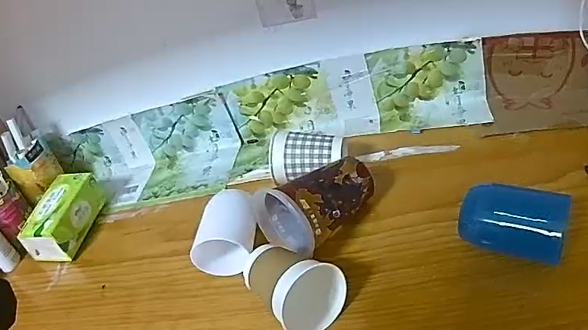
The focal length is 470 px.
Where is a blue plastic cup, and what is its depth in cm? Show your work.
Location: (514, 224)
Edge pixels: (506, 256), (519, 186)
Size in pixels = √((519 − 506)² + (256 − 186)²) = 71 px
Physical size ≈ 6.7 cm
Distance = focal length × physical size ÷ size in pixels = 470 × 6.7 ÷ 71 = 44.4 cm
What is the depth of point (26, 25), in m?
0.56
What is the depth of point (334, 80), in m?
0.63
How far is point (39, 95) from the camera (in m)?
0.65
